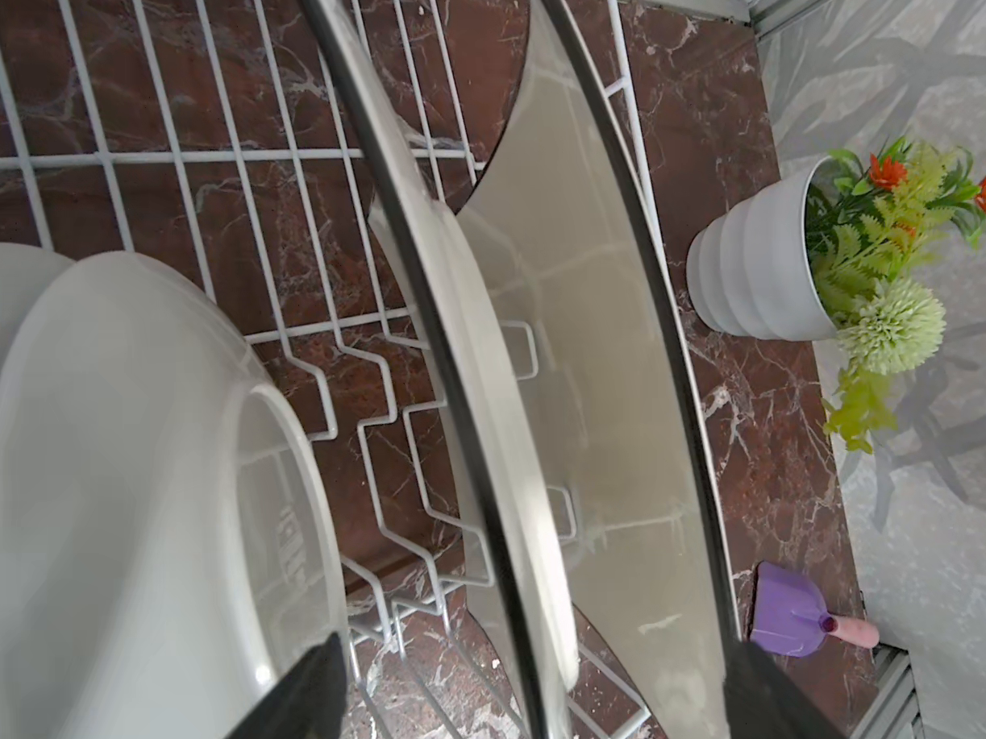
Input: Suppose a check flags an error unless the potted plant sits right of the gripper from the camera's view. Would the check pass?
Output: yes
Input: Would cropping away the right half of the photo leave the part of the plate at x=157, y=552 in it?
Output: yes
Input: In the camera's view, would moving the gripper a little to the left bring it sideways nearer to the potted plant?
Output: no
